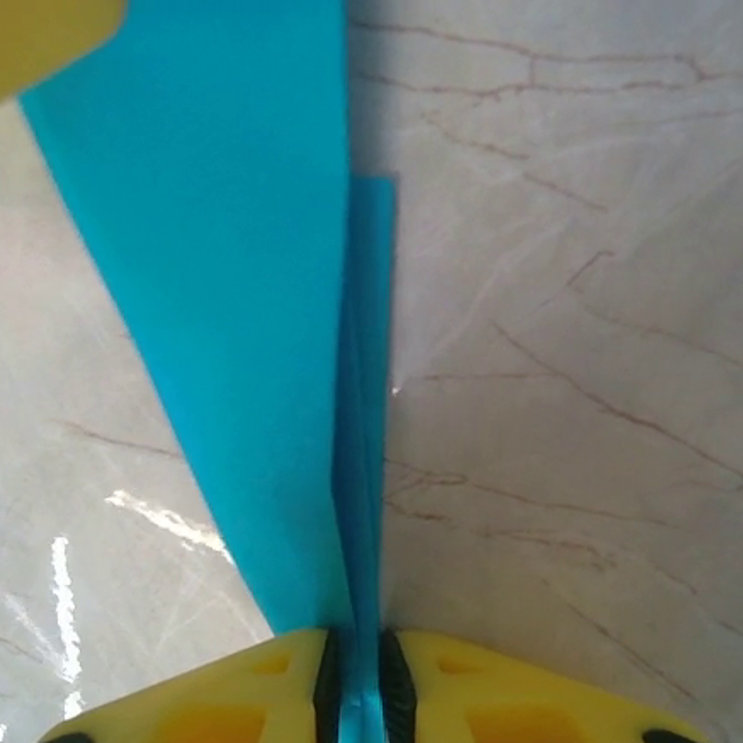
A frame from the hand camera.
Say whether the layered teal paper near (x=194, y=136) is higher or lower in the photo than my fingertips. higher
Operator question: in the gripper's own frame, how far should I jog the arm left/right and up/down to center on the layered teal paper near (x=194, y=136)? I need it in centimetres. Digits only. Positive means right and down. [-1.8, -6.7]
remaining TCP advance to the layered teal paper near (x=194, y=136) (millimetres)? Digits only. 8
